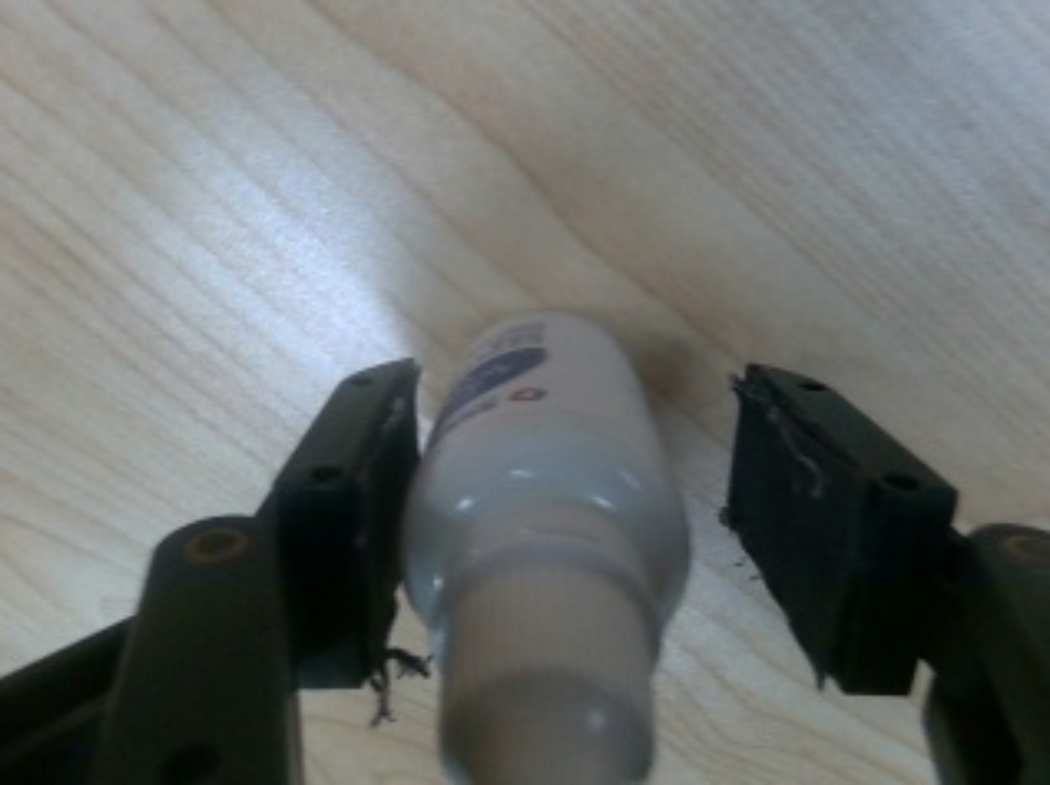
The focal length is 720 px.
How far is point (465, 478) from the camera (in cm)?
6.8
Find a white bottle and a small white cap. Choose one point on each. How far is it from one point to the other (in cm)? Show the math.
White bottle: at (548, 551), depth: about 5.9 cm
Small white cap: at (551, 627), depth: about 5.4 cm
Difference in the image plane: about 0.5 cm
Depth difference = 5.9 - 5.4 = 0.5 cm
Straight-line distance = sqrt(difference in the image plane^2 + depth difference^2) = sqrt(0.5^2 + 0.5^2) = 0.7 cm
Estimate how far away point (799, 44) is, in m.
0.10
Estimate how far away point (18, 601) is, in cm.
14.1
